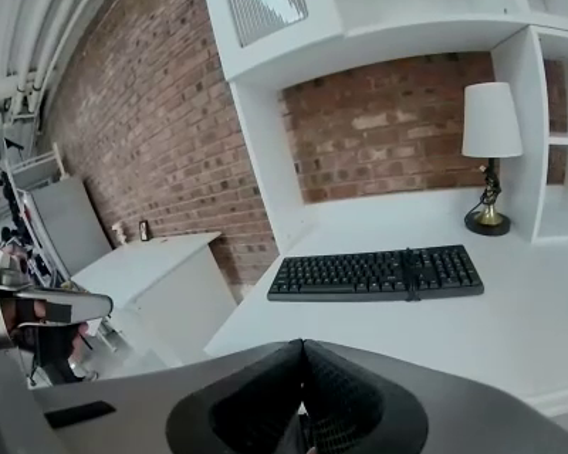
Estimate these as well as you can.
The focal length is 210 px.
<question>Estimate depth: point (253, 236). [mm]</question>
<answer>Estimated at 1089 mm.</answer>
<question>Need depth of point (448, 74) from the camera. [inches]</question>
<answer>Close to 19.0 in.</answer>
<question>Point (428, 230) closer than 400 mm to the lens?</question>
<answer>No.</answer>
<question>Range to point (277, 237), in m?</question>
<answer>0.648 m or so.</answer>
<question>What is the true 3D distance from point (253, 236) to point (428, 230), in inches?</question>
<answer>About 31.3 in.</answer>
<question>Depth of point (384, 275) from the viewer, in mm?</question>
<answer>The depth is 385 mm.</answer>
